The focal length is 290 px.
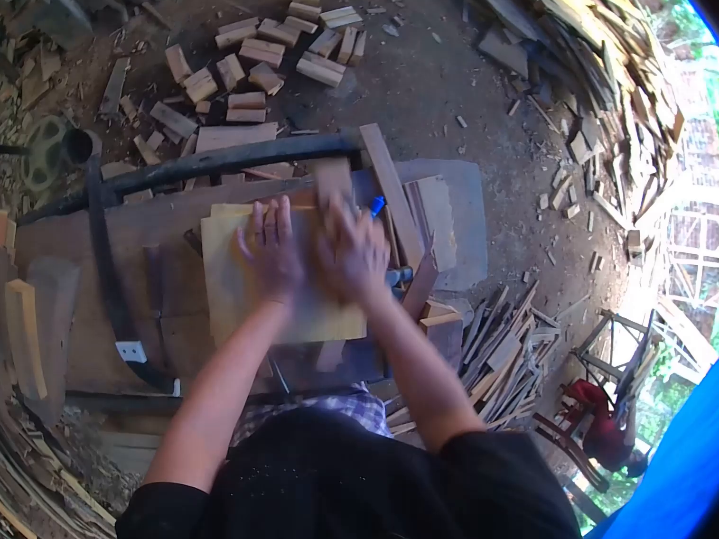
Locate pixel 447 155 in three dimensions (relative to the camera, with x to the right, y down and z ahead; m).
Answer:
(0.431, -0.543, 1.286)

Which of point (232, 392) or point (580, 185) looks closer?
point (232, 392)

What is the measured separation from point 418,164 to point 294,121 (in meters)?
0.735

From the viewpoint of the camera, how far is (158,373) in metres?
0.453

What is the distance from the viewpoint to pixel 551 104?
1.456 metres

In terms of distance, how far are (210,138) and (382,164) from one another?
793 mm

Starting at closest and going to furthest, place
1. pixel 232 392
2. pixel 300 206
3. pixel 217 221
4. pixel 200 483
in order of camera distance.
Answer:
pixel 200 483
pixel 232 392
pixel 217 221
pixel 300 206

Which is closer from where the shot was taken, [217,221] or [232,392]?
[232,392]

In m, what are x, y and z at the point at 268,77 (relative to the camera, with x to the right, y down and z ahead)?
(-0.340, -0.768, 0.939)

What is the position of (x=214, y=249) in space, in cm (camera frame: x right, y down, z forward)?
(-21.0, -3.0, 38.9)

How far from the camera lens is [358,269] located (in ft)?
1.278

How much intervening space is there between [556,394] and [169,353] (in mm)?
2785

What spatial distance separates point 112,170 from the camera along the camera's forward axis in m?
0.795

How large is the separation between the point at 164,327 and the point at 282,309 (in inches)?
10.78

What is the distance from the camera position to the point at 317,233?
41.9 cm

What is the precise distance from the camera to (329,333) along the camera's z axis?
0.452m

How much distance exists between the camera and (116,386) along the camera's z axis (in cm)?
45.1

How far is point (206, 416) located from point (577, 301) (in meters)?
2.460

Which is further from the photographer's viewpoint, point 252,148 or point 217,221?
point 252,148

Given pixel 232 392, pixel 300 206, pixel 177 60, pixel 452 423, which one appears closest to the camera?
pixel 232 392

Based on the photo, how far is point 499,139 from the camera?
4.491ft

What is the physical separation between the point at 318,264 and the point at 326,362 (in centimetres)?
22.1

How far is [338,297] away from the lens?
0.429 metres
